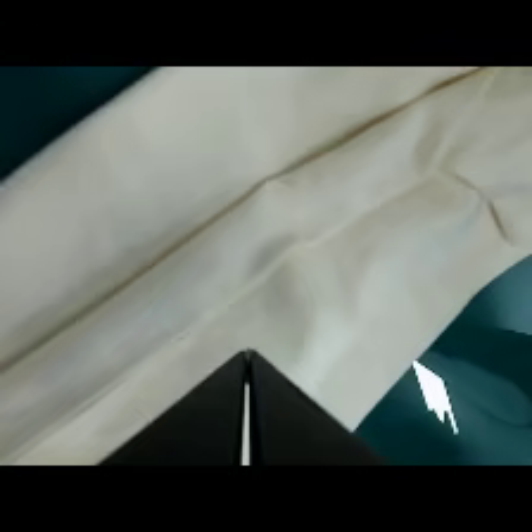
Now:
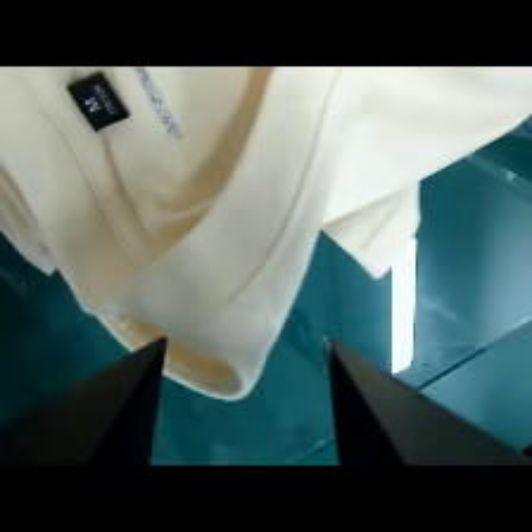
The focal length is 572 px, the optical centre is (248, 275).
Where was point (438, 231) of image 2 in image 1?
out of view
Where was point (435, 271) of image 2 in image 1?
out of view
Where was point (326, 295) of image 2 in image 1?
out of view
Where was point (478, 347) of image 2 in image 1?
out of view
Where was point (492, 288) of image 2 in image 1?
out of view
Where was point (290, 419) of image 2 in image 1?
out of view
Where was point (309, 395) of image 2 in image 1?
out of view
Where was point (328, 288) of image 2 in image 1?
out of view
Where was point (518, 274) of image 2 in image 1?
out of view
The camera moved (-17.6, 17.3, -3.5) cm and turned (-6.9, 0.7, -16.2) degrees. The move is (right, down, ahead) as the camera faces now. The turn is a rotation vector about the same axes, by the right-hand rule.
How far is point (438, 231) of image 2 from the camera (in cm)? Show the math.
In image 1: out of view, so can't triangulate
Depth ≈ 35.5 cm
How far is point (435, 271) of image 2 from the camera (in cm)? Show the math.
In image 1: out of view, so can't triangulate
Depth ≈ 36.9 cm
